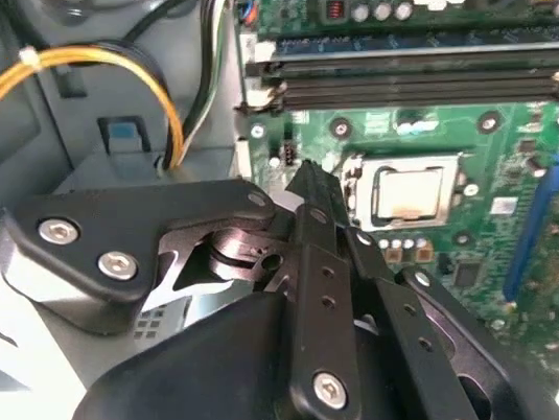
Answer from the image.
the surface at (22, 231) distance to camera: 7cm
range to the surface at (186, 120): 21cm
closest to lens, the surface at (310, 172) or the surface at (201, 50): the surface at (310, 172)
